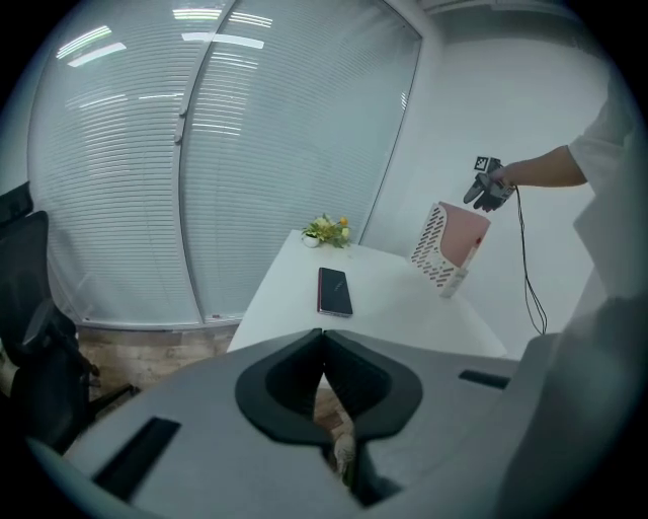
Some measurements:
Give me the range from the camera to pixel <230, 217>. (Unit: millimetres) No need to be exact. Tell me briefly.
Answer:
That's 635 mm.
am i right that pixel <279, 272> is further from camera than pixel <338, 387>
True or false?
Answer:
true
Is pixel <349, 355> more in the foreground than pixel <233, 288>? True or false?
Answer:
true
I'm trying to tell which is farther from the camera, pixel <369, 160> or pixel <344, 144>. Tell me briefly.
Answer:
The farther one is pixel <369, 160>.
